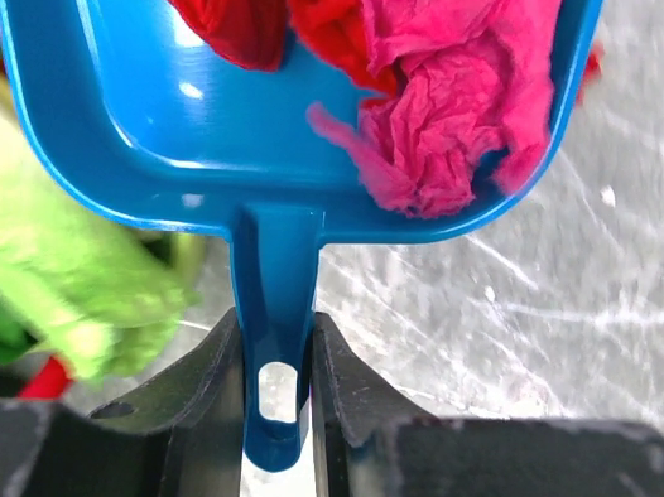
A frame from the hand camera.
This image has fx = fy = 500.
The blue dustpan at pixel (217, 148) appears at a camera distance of 13 cm.
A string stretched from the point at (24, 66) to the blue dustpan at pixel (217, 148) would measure 5 cm.
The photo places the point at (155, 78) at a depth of 12 cm.
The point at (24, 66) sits 10 cm from the camera.
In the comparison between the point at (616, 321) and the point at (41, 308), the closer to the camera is the point at (41, 308).
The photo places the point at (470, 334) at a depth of 37 cm.
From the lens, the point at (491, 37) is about 10 cm away.
